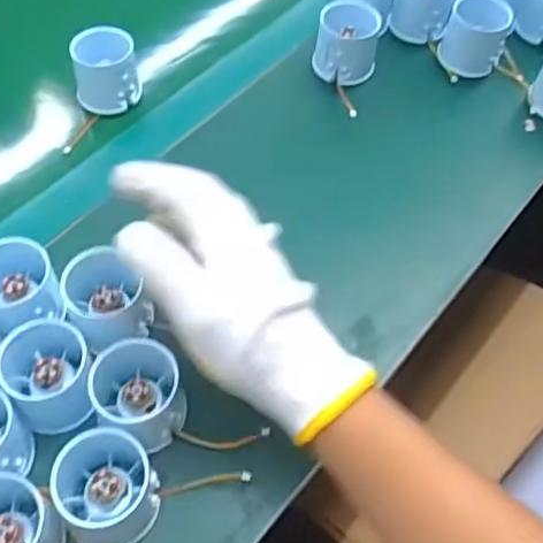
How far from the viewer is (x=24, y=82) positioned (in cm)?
143.1

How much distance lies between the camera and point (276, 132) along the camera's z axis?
64.9cm

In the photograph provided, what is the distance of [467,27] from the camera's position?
0.621 metres

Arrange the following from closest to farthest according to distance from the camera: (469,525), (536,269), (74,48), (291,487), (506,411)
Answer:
(469,525)
(291,487)
(74,48)
(506,411)
(536,269)

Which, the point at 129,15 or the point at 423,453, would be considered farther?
the point at 129,15

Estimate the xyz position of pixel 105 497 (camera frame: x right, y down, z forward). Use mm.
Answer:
(-90, 122, 386)

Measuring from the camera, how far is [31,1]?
1.336 meters

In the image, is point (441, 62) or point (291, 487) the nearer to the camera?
point (291, 487)

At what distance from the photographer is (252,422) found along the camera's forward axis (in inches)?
17.57

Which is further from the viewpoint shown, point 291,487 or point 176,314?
point 291,487

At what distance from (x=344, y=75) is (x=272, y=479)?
1.151 feet

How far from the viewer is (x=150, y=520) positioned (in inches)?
16.02

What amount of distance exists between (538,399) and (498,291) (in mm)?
177

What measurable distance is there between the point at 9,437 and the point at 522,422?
0.554m

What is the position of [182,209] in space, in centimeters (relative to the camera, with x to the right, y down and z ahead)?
(-5.0, -3.5, 39.5)

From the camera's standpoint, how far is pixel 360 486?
1.239 feet

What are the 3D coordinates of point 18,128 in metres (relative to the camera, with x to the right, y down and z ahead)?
(-0.543, -0.308, 1.488)

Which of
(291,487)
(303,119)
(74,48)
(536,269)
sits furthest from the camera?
(536,269)

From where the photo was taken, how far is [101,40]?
22.61 inches

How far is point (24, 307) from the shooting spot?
0.444 metres

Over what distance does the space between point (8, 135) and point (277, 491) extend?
126.6 centimetres

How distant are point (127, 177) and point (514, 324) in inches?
23.92

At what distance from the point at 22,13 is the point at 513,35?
1.021 meters
